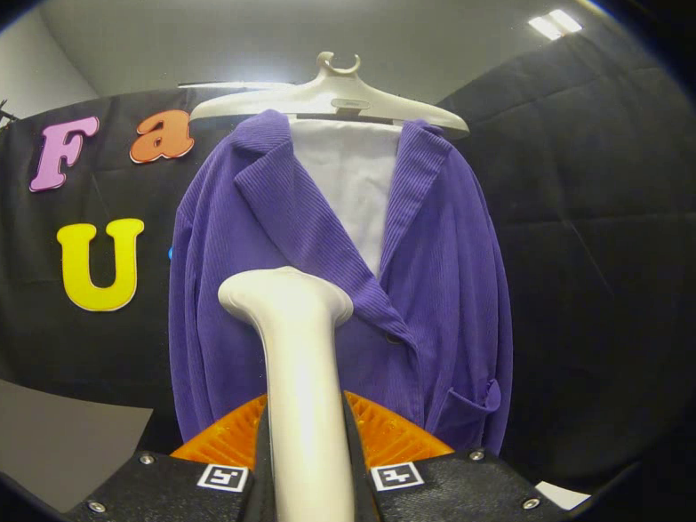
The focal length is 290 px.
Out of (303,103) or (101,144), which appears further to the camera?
(101,144)

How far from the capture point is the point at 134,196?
28.12 inches

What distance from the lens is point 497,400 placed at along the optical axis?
290 millimetres

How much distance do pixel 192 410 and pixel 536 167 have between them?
90.7 cm

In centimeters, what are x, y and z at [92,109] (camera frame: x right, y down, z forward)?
(-93.0, -68.8, 61.9)

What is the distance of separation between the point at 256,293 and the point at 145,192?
0.85m

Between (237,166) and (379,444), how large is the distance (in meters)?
0.29

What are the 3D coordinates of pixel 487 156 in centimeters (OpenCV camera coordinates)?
(44.4, -36.8, 78.2)

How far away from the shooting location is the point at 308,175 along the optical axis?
0.942 ft

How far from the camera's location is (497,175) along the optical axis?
755mm

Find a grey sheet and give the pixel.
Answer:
(44, 440)

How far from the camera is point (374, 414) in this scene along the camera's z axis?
0.363 ft

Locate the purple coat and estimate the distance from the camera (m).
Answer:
(444,293), 0.299 m

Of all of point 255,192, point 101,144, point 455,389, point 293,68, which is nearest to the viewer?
point 255,192

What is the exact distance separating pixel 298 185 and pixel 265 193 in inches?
1.43

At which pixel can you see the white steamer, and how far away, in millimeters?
[301, 382], 116 millimeters

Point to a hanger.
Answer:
(337, 93)

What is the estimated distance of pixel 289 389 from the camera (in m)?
0.11

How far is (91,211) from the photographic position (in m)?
0.64

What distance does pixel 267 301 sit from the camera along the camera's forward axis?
0.16m

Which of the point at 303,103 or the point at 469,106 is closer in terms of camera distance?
the point at 303,103
